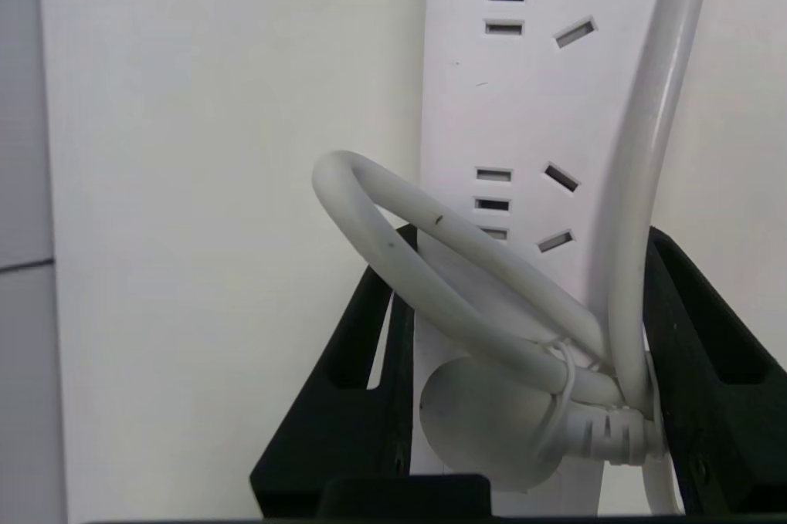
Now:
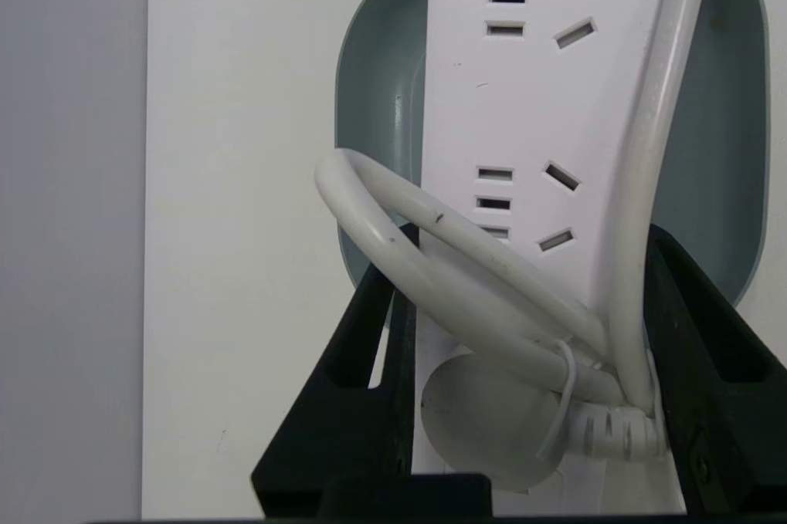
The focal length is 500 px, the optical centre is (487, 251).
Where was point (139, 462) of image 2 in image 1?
[48, 127]
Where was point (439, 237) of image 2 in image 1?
moved
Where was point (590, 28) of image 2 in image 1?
moved
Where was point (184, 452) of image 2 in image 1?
[96, 110]
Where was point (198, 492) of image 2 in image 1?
[113, 148]
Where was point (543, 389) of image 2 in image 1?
moved
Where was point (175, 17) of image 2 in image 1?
out of view
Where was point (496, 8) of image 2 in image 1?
moved
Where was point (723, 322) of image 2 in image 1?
on the gripper
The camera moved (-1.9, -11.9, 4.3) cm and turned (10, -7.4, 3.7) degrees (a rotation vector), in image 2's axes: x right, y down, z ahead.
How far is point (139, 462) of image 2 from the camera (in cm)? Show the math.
Same point in image 1: (48, 127)
Lens distortion: small
Without the rotation = (48, 127) rotated by (-10, 7.4, -3.7) degrees = (155, 247)
Shift in y = 247 - 462 = -215 px
Pixels from centre = 247 - 251 = -4 px
Depth = (focal length * move down - pixels from centre * move ahead) / shift = (500 * (-11.9) - (-4) * 4.3) / (-215) = (-5950 - (-17.2)) / (-215) = -5932.8 / (-215) = 27.6 cm
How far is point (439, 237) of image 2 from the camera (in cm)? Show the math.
Same point in image 1: it moved, so can't triangulate
Depth by eye ~ 11.0 cm
